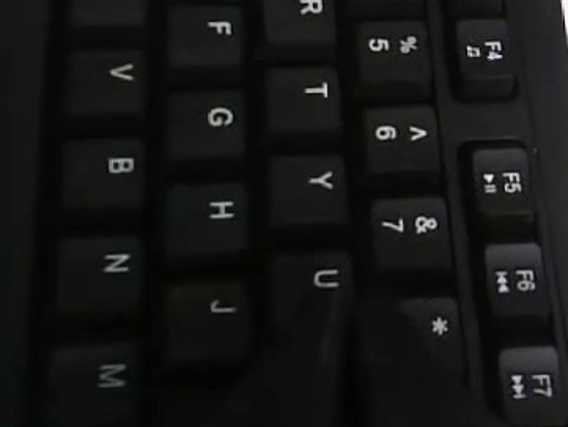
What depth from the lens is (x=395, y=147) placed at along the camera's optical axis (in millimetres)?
148

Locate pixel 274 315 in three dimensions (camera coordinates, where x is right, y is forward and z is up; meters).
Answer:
(-0.002, 0.140, -0.018)

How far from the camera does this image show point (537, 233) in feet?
0.478

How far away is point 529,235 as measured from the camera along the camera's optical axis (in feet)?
0.478

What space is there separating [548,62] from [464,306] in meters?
0.055

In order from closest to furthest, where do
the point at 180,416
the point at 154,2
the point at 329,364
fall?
1. the point at 329,364
2. the point at 180,416
3. the point at 154,2

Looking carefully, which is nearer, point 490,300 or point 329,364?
point 329,364

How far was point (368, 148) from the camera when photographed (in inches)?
5.82

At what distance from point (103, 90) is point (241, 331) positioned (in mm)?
54

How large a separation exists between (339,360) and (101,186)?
0.069 metres

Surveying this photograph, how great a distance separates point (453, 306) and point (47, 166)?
0.261ft

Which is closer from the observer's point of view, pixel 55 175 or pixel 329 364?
pixel 329 364

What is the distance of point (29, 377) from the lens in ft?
0.454

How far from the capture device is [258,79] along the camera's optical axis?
0.505 feet

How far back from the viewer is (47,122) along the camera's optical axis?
15.1 centimetres

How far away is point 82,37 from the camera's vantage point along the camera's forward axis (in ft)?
0.510

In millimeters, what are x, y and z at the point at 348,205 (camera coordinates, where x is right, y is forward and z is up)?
(12, 146, 1)

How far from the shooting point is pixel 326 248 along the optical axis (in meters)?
0.144

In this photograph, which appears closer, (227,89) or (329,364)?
(329,364)

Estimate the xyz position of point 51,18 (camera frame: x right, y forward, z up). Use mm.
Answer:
(-46, 156, 39)

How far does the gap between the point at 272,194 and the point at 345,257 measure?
0.018 meters

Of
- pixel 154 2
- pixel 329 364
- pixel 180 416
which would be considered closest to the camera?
pixel 329 364

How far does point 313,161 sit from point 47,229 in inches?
1.98
